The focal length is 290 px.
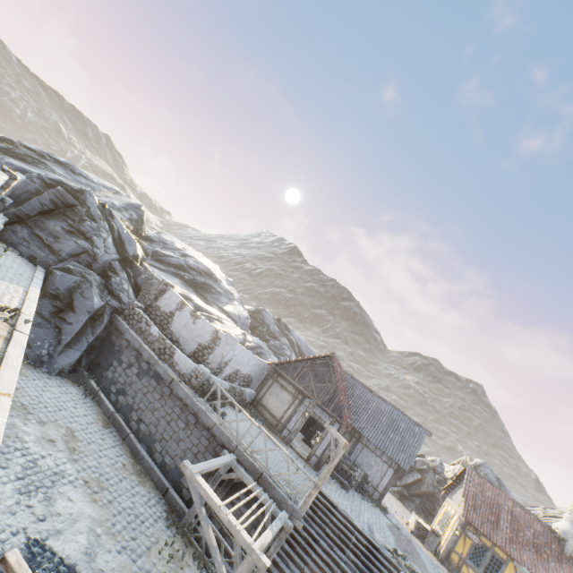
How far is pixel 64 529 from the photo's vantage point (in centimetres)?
803

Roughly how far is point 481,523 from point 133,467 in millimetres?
20625

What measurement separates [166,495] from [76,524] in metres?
3.78

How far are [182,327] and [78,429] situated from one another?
648 centimetres

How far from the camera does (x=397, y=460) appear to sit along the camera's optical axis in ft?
63.1

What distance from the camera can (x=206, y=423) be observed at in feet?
41.9

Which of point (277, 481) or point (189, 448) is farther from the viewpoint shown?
point (189, 448)

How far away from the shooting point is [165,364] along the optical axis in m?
14.5

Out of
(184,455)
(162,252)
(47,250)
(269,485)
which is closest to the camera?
(269,485)

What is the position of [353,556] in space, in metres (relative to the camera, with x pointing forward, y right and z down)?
(12.20, 2.84, 11.49)

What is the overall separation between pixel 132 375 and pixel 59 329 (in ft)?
13.8

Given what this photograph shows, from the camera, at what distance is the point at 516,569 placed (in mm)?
16688

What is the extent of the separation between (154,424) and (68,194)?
13625mm

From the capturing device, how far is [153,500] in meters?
11.1

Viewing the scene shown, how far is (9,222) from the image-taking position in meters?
15.2

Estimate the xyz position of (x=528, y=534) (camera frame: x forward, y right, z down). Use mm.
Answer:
(17953, 15176, 15513)

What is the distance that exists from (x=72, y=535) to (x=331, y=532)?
33.4ft

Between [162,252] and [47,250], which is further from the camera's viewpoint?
[162,252]

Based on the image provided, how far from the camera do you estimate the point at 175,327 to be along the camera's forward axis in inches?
658

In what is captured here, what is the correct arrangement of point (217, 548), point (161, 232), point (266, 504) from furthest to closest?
1. point (161, 232)
2. point (266, 504)
3. point (217, 548)

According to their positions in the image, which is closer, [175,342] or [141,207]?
[175,342]

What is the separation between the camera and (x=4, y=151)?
21.0m

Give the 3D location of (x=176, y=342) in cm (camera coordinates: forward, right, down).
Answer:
(1630, -624, 318)
